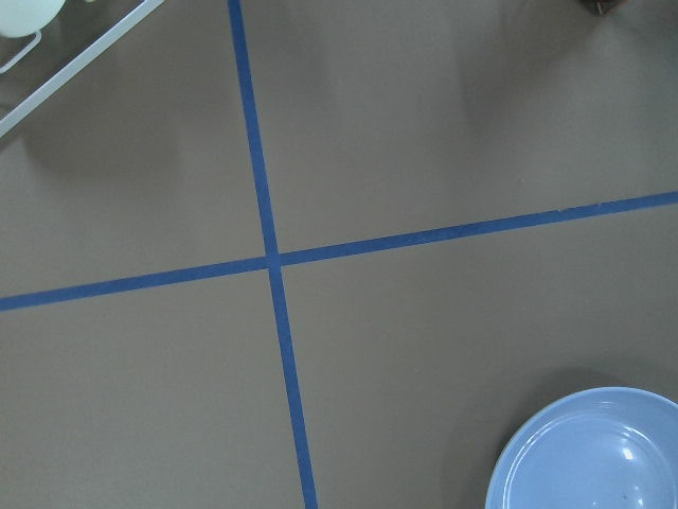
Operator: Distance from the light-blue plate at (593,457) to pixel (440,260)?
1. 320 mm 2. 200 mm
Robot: 2. 200 mm
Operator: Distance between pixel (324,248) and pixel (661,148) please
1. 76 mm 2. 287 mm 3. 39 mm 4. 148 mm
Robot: 2. 287 mm
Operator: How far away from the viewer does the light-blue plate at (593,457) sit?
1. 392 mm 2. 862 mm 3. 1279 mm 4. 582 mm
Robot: 1. 392 mm
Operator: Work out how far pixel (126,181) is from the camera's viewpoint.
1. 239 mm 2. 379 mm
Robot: 2. 379 mm
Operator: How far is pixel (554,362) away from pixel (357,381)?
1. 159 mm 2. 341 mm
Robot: 1. 159 mm
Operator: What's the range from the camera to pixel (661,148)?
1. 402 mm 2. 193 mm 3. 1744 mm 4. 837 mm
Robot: 1. 402 mm
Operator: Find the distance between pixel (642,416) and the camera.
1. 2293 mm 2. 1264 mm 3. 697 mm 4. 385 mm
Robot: 4. 385 mm
